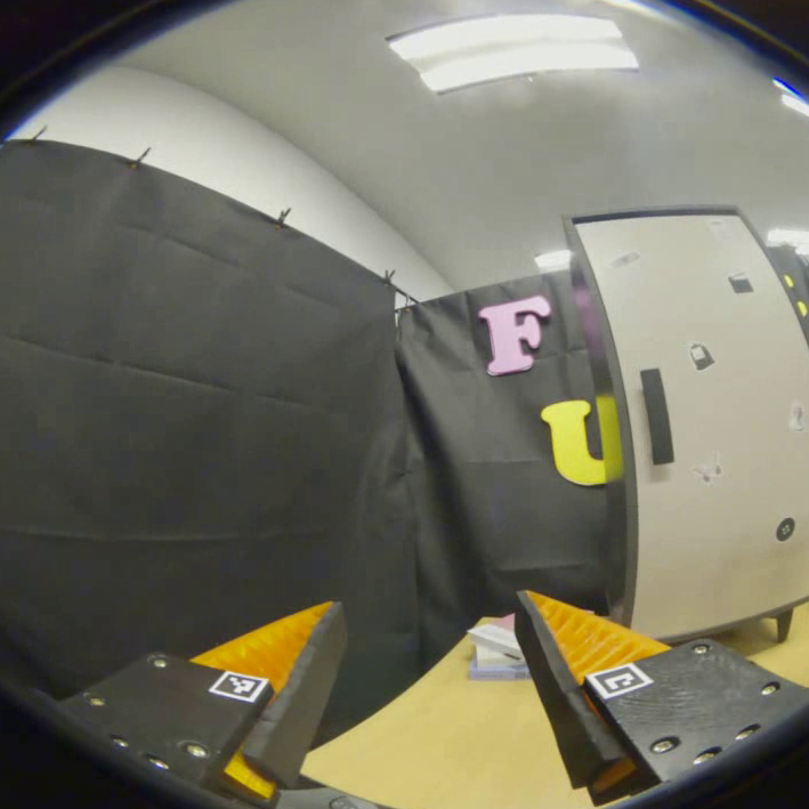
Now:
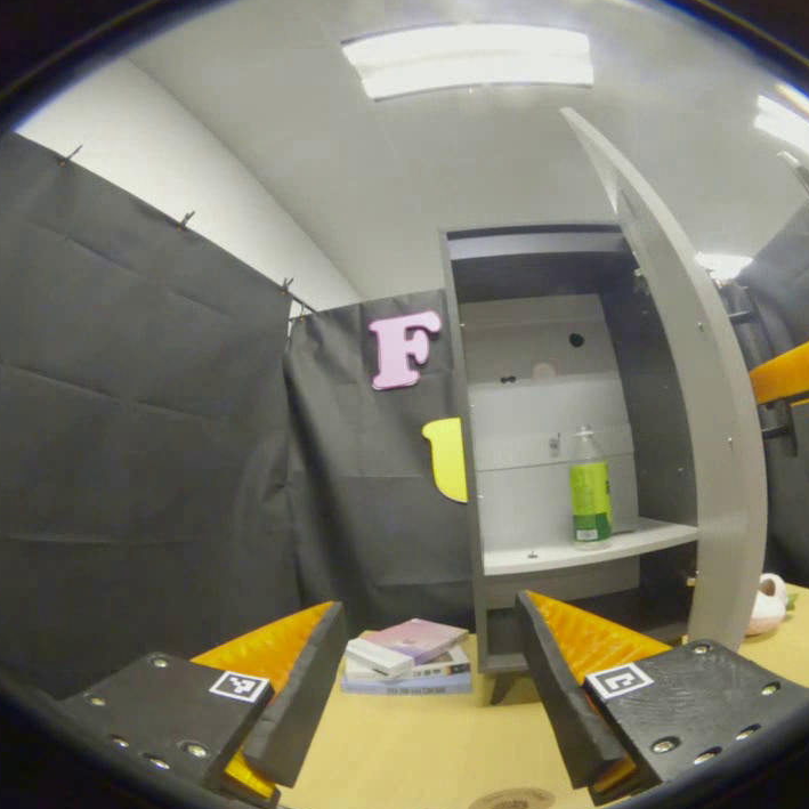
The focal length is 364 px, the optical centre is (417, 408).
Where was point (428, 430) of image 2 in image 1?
[547, 414]
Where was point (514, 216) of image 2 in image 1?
[594, 198]
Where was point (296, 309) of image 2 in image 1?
[400, 301]
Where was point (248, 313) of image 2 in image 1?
[356, 305]
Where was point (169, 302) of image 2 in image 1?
[279, 296]
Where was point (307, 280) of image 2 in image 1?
[406, 272]
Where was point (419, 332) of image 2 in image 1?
[529, 317]
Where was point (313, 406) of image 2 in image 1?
[429, 394]
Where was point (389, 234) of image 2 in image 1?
[475, 223]
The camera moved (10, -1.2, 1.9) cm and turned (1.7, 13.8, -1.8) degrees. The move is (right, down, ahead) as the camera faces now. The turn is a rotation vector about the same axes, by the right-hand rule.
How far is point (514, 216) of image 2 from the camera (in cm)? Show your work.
Same point in image 1: (594, 198)
Lens distortion: too large to triangulate
Depth by eye ~ 218.3 cm
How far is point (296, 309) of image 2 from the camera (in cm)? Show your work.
Same point in image 1: (400, 301)
Lens distortion: too large to triangulate
Depth by eye ~ 152.2 cm
